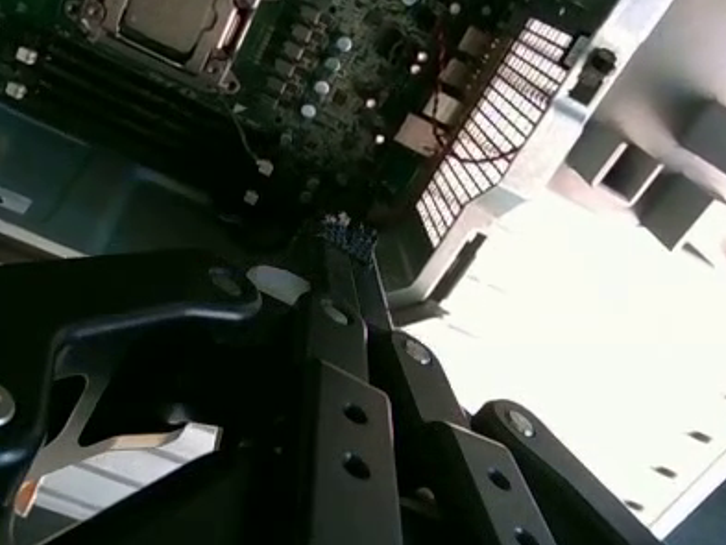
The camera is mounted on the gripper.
What is the distance between the camera and point (159,292)? Use a full sentence. -> In this image, the depth of point (159,292) is roughly 0.103 metres.
Is point (641,272) less than 0.29 metres out from the lens? -> No.
the depth at point (187,69)? Use a full sentence. -> Along the camera's viewing axis, point (187,69) is 0.399 metres out.
Estimate depth: point (411,521). Use a full sentence. -> From where the picture was taken, point (411,521) is about 0.091 metres away.
Please tell me the depth of point (597,257) as seen from the camera. Use a full sentence. -> Point (597,257) lies at roughly 0.512 metres from the camera.
I want to know how far point (416,23) is from the camera. Use a full sentence. -> Along the camera's viewing axis, point (416,23) is 0.406 metres out.
